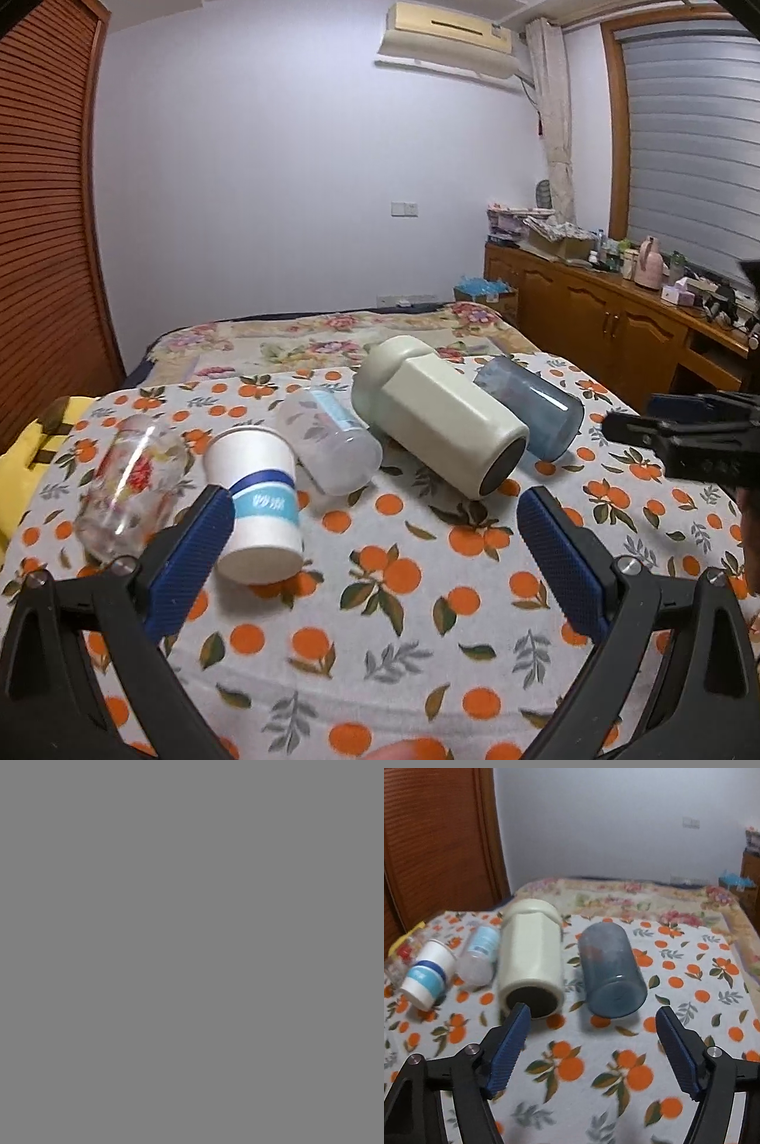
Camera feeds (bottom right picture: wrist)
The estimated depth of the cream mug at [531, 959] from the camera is 0.21 metres.
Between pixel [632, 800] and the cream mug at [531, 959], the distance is 2.06 metres.
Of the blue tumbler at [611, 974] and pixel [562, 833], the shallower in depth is the blue tumbler at [611, 974].
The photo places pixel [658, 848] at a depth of 1.77 metres.
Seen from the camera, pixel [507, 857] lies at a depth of 2.25 metres.
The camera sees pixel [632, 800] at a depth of 1.56 metres.
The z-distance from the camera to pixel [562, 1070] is 0.18 metres.
